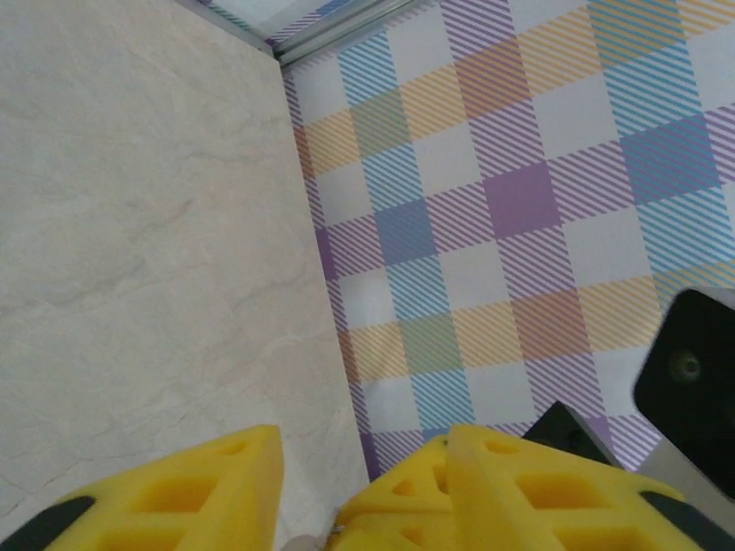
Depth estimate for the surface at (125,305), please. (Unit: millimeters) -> 390 millimeters.
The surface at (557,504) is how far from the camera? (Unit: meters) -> 0.071 meters.
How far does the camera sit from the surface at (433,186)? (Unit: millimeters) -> 675 millimeters.
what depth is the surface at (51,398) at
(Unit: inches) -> 12.7 inches.
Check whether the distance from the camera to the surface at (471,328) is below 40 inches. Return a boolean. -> True
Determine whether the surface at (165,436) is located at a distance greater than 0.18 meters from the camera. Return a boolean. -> True
